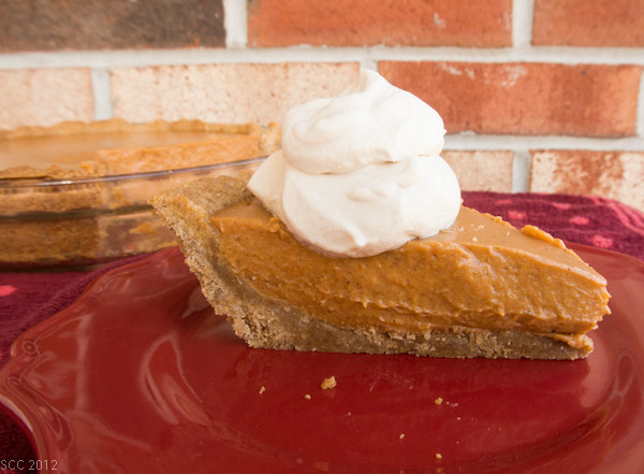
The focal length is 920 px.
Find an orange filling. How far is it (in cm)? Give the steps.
Location: (422, 276)
Edge pixels: (222, 257), (605, 296)
Size in the image = sqrt((605 - 222)^2 + (296 - 257)^2) = 385 px
Real size ≈ 10.2 cm
Depth = focal length * real size / size in the image = 920 * 10.2 / 385 = 24.4 cm
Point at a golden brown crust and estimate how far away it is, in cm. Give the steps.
Location: (299, 322)
Edge pixels: (155, 206), (583, 355)
Size in the image = sqrt((583 - 155)^2 + (355 - 206)^2) = 453 px
Real size ≈ 12.4 cm
Depth = focal length * real size / size in the image = 920 * 12.4 / 453 = 25.2 cm
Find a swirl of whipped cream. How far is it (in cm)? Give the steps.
Location: (360, 171)
Edge pixels: (248, 186), (443, 160)
Size in the image = sqrt((443 - 248)^2 + (186 - 160)^2) = 197 px
Real size ≈ 5.1 cm
Depth = focal length * real size / size in the image = 920 * 5.1 / 197 = 23.8 cm
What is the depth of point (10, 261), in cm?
31.0
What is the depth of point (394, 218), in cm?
23.2
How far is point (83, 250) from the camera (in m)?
0.313
